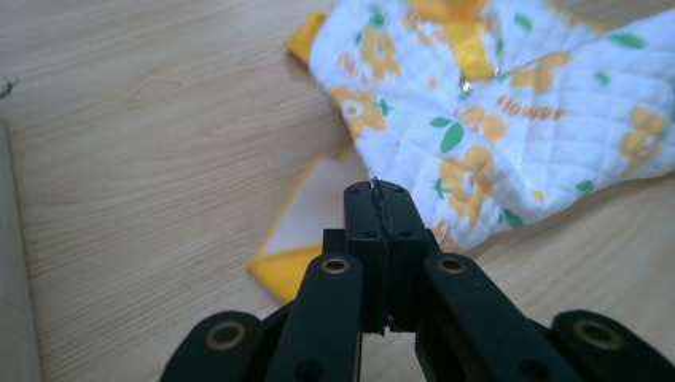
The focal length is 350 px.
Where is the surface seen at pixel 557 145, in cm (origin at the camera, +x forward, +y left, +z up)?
(15.3, -9.8, 2.0)

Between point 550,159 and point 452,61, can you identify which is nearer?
point 550,159

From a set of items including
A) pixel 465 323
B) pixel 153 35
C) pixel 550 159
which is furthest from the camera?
pixel 153 35

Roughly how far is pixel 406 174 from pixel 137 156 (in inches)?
5.67

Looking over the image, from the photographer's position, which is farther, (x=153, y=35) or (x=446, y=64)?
(x=153, y=35)

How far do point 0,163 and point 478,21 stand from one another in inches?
11.03

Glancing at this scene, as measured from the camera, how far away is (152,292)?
14.8cm

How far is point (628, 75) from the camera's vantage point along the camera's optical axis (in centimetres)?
14.9

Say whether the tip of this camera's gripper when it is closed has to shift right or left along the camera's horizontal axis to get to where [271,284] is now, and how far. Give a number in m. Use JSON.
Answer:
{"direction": "left", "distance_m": 0.037}

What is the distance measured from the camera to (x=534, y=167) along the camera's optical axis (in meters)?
0.15

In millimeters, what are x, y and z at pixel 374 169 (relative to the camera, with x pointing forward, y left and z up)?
(141, -15, 9)

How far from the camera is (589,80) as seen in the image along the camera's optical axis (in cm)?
15.4

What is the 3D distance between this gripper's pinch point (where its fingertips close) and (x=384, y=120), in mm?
63

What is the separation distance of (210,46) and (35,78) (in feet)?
0.36

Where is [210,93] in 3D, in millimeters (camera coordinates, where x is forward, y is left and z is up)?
(215, 79, 61)

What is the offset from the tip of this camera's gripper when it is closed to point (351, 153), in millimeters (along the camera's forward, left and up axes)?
(78, 2, 28)

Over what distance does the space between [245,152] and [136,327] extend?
0.10m

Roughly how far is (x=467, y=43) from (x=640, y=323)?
0.17 m

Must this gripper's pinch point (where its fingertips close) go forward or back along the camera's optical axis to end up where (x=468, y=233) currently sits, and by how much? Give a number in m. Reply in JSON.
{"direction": "forward", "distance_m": 0.028}

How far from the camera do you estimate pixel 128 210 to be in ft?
0.55

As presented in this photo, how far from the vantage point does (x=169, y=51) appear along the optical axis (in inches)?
9.28

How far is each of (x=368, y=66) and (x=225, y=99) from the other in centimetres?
9.0

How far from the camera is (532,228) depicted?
171 millimetres

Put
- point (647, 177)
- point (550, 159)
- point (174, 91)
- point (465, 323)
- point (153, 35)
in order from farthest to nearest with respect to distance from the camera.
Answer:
point (153, 35) → point (174, 91) → point (647, 177) → point (550, 159) → point (465, 323)

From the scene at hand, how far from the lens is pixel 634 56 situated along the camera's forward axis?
14.8cm

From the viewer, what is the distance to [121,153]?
18.7cm

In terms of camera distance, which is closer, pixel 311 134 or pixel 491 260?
pixel 491 260
